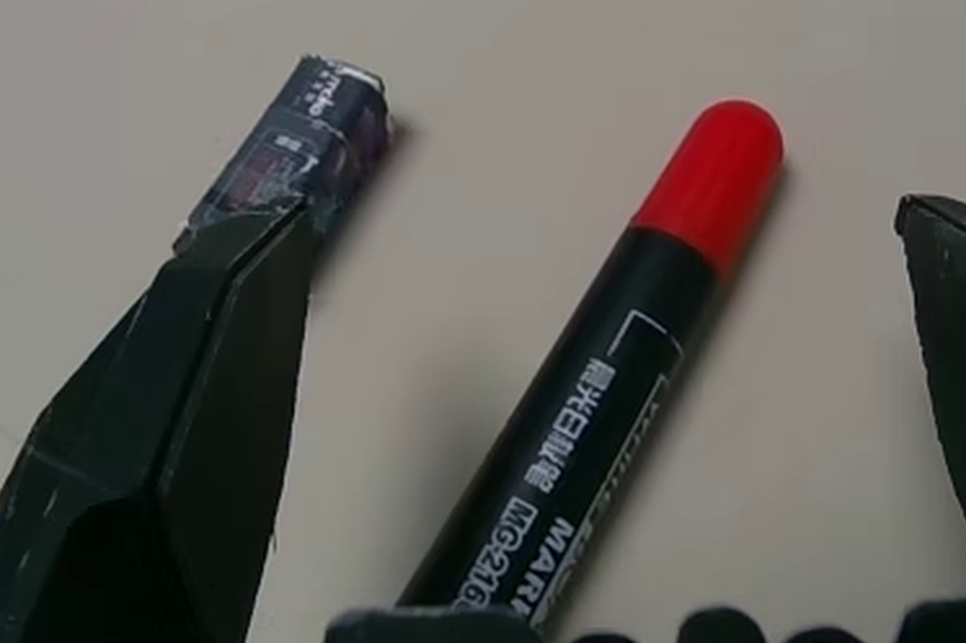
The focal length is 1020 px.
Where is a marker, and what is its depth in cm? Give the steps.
Location: (608, 383)
Edge pixels: (556, 341), (660, 403)
Apparent size = √((660 - 556)² + (403 - 341)²) = 121 px
Real size ≈ 1.8 cm
Distance from the camera = focal length × real size / apparent size = 1020 × 1.8 / 121 = 15.2 cm
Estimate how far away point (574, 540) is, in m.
0.139
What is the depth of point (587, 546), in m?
0.149
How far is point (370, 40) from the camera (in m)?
0.195
